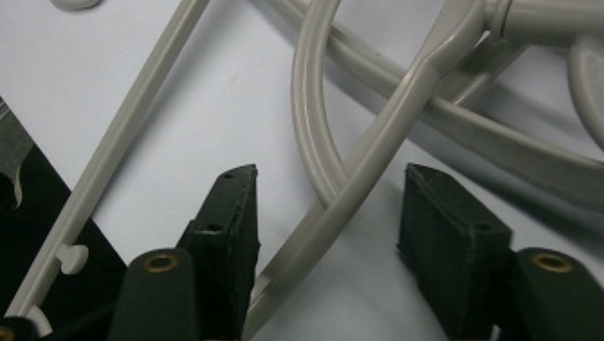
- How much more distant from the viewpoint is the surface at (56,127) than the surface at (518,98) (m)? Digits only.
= 0.042
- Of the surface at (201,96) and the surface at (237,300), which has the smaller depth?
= surface at (237,300)
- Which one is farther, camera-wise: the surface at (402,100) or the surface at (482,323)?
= surface at (402,100)
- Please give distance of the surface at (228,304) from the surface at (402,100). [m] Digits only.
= 0.063
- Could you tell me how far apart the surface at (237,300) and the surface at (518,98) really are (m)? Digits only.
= 0.100
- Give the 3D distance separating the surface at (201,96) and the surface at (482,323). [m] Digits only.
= 0.118
